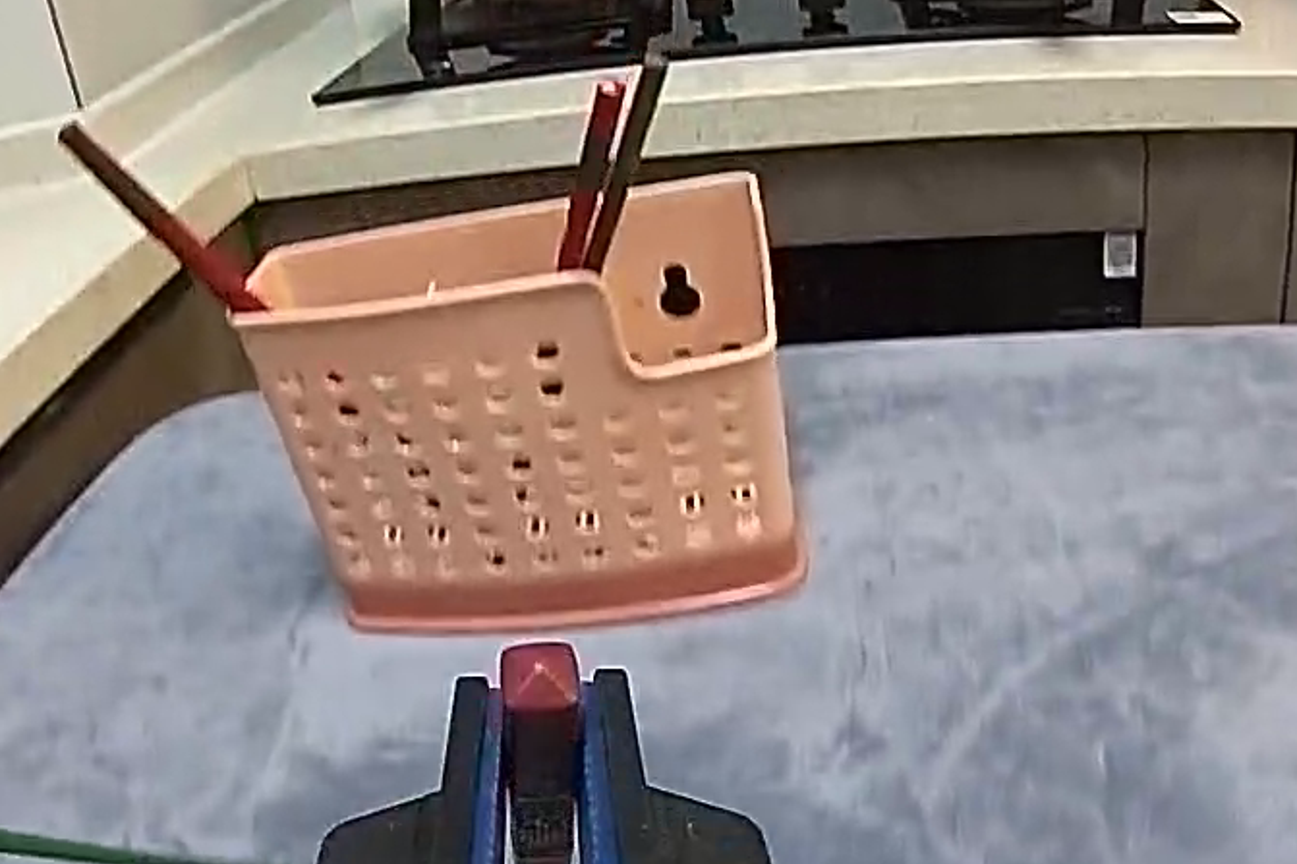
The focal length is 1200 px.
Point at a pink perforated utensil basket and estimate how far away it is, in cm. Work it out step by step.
Position in the image: (517, 443)
Endpoints: (290, 458), (778, 381)
Apparent span = √((778 - 290)² + (458 - 381)²) = 494 px
True span ≈ 17.9 cm
Depth = focal length × true span / apparent span = 1200 × 17.9 / 494 = 43.5 cm
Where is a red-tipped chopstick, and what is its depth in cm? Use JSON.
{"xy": [163, 227], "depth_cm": 38.6}
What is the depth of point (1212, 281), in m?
0.788
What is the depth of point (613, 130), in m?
0.332
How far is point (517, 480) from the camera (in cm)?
42.3
